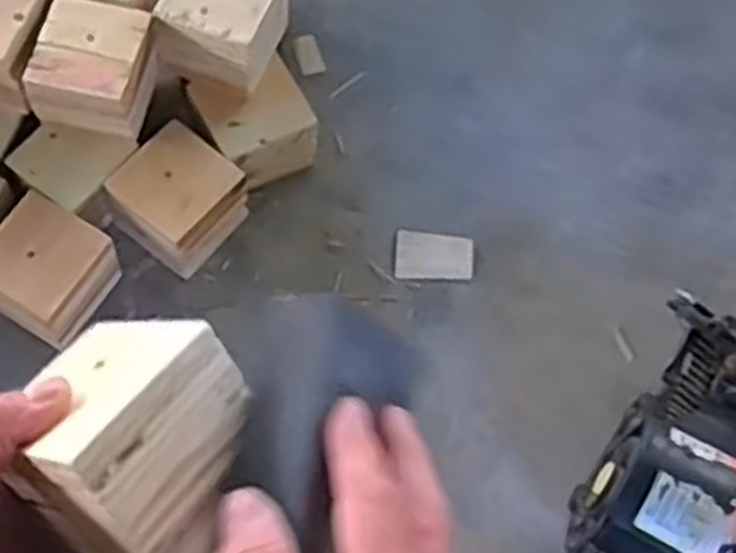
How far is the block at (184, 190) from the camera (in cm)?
90.1
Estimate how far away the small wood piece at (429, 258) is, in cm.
91.2
